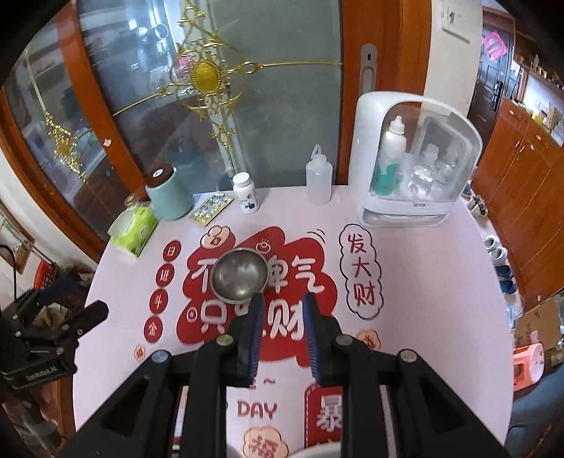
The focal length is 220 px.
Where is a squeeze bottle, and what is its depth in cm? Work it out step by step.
Position in the image: (319, 178)
Endpoints: (305, 174), (332, 174)
Apparent size = 332 - 305 = 27 px
Real size: about 6.1 cm
Distance = focal length * real size / apparent size = 220 * 6.1 / 27 = 49.7 cm
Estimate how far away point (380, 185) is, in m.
0.38
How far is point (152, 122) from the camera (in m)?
0.43
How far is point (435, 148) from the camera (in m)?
0.32
